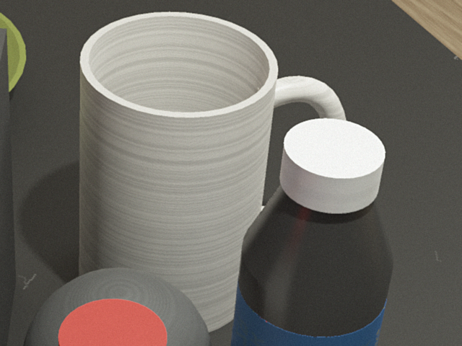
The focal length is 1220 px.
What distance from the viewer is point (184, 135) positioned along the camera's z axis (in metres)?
0.42

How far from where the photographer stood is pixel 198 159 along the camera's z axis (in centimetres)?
43.0

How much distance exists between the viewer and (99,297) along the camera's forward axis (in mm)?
402

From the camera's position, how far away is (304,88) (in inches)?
18.39

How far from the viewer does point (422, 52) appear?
674mm

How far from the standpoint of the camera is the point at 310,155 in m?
0.36

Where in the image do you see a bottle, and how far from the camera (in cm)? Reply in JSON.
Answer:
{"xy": [317, 245], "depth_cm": 36.1}

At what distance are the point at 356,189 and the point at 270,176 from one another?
220mm

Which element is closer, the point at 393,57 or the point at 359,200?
the point at 359,200

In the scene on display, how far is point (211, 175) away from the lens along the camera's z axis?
0.44 m

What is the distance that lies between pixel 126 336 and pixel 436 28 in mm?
1893

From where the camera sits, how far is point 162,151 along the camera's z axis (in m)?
0.43

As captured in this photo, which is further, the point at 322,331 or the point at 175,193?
the point at 175,193

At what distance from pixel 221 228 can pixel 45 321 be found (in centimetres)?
8.2

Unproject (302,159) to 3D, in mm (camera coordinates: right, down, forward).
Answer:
(21, -4, 354)

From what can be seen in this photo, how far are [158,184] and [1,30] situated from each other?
0.08 metres

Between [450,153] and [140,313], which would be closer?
[140,313]

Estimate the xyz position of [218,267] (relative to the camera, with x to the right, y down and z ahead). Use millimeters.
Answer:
(-5, 36, 466)
